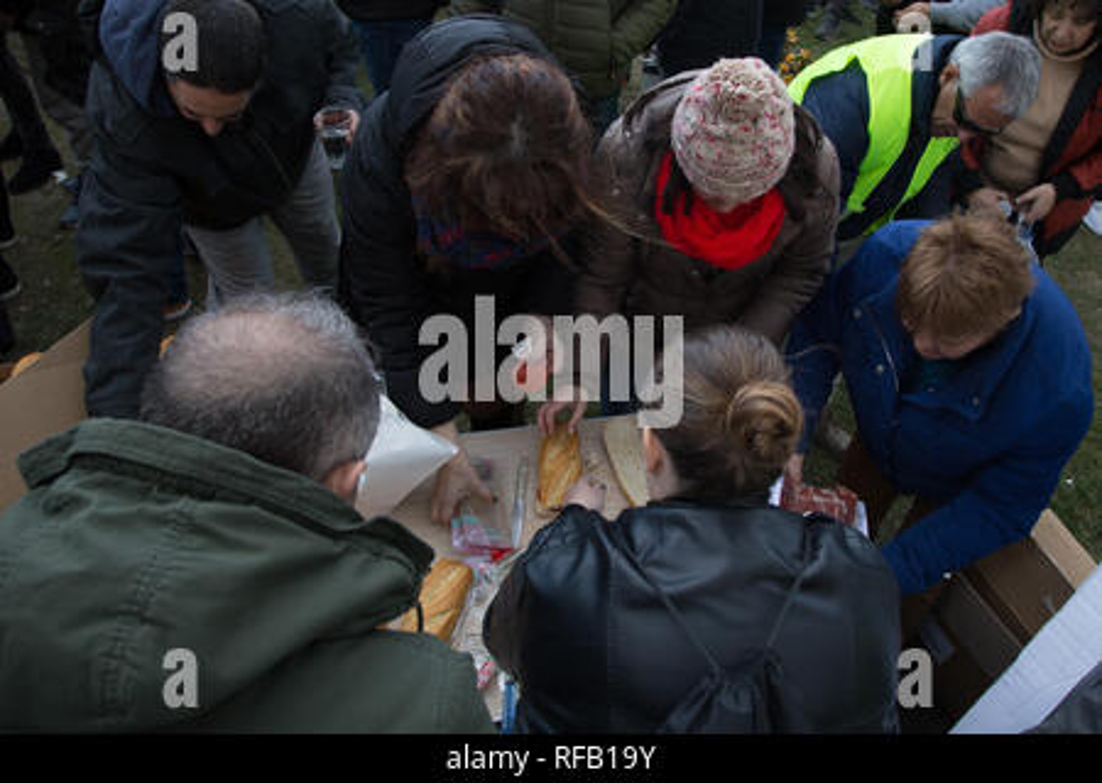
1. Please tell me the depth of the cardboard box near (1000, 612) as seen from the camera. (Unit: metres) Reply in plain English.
1.4 meters from the camera.
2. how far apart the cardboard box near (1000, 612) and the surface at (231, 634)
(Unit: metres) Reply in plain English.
Roughly 1.1 meters.
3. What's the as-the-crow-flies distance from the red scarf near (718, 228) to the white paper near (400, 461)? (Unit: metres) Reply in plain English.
It comes to 0.6 meters.
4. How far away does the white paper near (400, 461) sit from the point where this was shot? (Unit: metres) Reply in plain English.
1.3 meters or so.
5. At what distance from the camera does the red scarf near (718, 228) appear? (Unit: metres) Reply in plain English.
That's 1.4 meters.
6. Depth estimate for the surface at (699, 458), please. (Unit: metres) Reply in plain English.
Approximately 1.1 meters.
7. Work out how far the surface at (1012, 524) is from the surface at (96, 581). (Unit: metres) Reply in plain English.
My estimate is 1.2 meters.
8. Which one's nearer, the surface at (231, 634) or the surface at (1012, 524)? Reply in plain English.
Closer: the surface at (231, 634)
